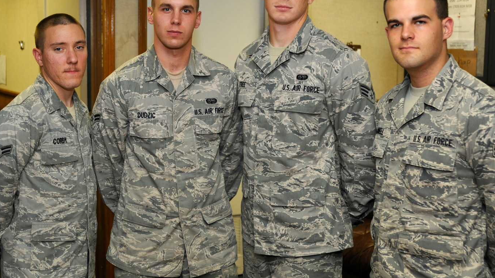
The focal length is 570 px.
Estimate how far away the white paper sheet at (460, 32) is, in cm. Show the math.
Endpoints: (458, 14), (458, 49)
Real span ~ 27.3 cm
Span in pixels = 49 - 14 = 35 px
Depth = focal length * real span / span in pixels = 570 * 27.3 / 35 = 444.6 cm
